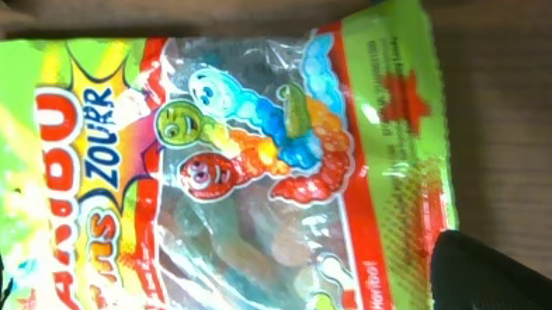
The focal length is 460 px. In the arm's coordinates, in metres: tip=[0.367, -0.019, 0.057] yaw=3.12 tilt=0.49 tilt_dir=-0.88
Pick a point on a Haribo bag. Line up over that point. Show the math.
Haribo bag: at (224, 204)
Going straight down, the gripper lands at: (264, 201)
Gap right in the picture ≈ -0.013 m
Gap up in the picture ≈ -0.002 m
Picture right, in the arm's axes = (cos(yaw), sin(yaw)) = (cos(3.12), sin(3.12)) = (-1.000, 0.022)
Picture up, in the arm's axes = (-sin(yaw), cos(yaw)) = (-0.022, -1.000)
Move = gap right × picture right + gap up × picture up = -0.013 × (-1.000, 0.022) + (-0.002) × (-0.022, -1.000) = (0.013, 0.002) m
Goal = tip + move = (0.367, -0.019) + (0.013, 0.002) = (0.380, -0.017) m
Length of the move = √(0.013² + 0.002²) = 0.013 m
Lined up before the move (within 0.02 m)? 0.013 < 0.02, so yes
